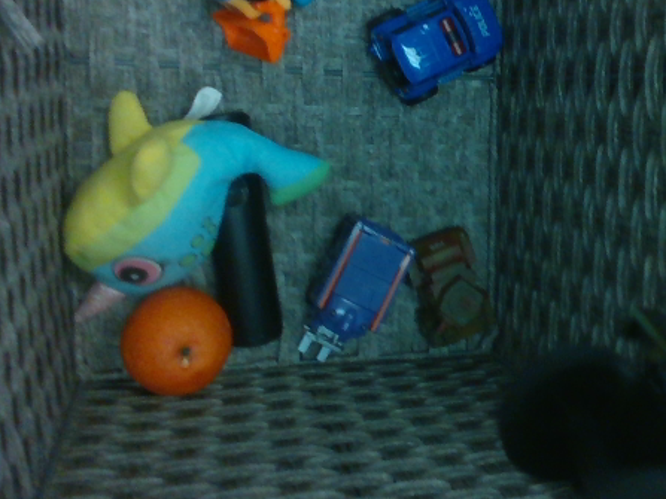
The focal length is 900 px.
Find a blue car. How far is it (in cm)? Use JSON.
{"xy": [432, 39], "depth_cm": 60.0}
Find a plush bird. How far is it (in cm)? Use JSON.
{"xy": [158, 204], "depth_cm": 53.8}
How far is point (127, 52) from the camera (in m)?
0.58
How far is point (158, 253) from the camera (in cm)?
55.5
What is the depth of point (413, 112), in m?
0.65
